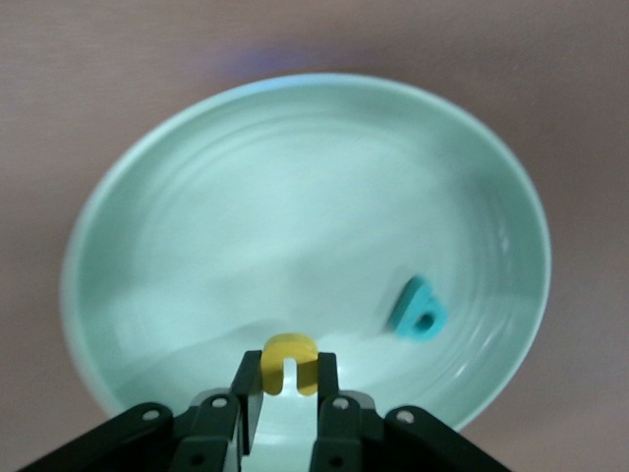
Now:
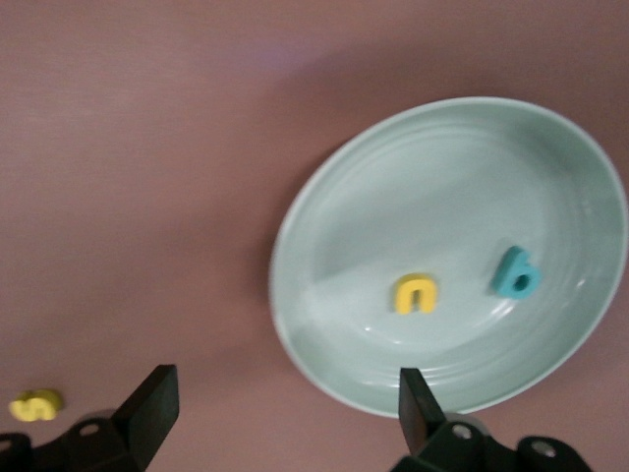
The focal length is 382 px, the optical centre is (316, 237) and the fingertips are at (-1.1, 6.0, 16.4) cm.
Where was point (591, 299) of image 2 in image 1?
[510, 340]
